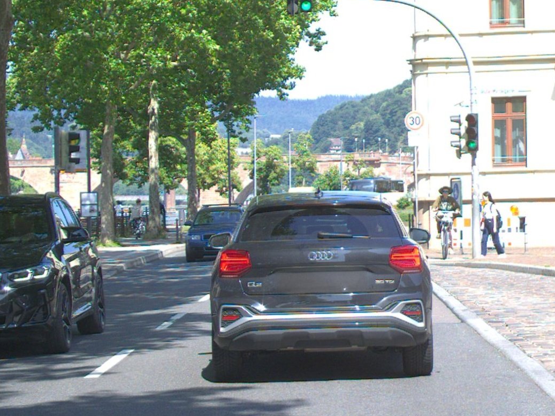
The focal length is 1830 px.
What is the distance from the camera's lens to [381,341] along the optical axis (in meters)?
13.7

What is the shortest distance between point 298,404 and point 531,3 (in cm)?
4313

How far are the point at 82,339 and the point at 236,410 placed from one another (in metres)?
6.48

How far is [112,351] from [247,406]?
5597mm

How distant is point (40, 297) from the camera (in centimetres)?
1857

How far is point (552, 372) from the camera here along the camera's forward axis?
14.2 meters

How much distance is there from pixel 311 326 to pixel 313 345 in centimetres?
15

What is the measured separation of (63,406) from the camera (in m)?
13.7

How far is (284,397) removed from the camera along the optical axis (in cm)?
1349

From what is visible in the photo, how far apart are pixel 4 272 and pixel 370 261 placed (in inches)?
232

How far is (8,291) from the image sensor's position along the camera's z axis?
18.7m

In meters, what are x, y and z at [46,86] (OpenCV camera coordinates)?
(-7.85, -4.11, 62.69)

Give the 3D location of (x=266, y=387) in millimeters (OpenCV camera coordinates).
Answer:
(-87, 1388, 14233)

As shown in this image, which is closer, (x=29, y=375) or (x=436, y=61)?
(x=29, y=375)

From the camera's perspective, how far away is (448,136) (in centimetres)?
5498

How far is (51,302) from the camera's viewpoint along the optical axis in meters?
18.5

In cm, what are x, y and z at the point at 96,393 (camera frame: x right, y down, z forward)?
(-140, 142, 1423)

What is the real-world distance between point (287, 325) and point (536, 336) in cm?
494

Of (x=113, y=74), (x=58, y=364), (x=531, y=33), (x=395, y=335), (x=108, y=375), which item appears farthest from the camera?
(x=113, y=74)

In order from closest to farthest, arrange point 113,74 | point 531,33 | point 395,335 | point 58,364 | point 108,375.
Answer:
point 395,335, point 108,375, point 58,364, point 531,33, point 113,74

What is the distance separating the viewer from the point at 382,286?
13.7 meters

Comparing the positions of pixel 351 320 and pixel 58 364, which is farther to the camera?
pixel 58 364

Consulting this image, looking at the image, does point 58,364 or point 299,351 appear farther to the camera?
point 58,364
